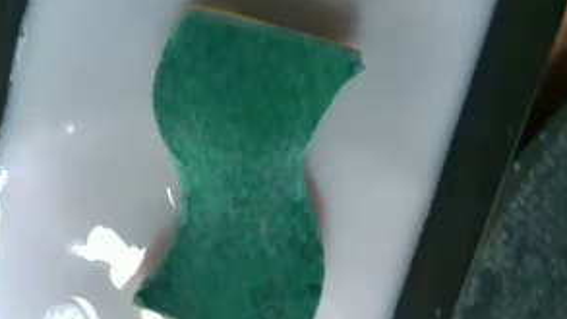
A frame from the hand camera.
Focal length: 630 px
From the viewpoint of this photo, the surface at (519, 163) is 25.2 cm away.
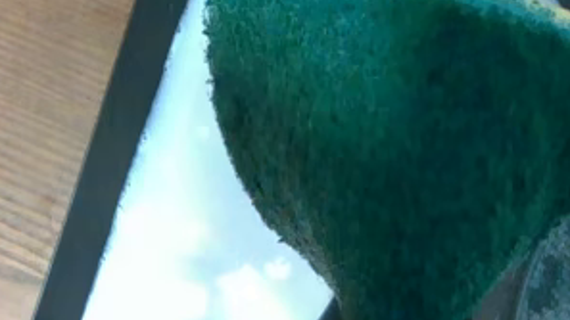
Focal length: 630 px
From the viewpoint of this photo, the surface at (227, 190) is 31.1 cm away.
